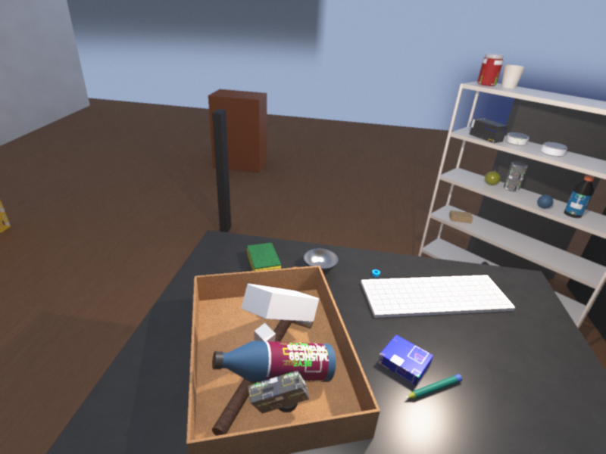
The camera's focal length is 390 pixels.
In camera coordinates, the box near 405,359 has a depth of 778 millimetres.
Measured from the camera, the surface at 262,345 is 686 millimetres away.
Straight-line distance, the block near 264,334 to the surface at 367,245: 1793 millimetres.
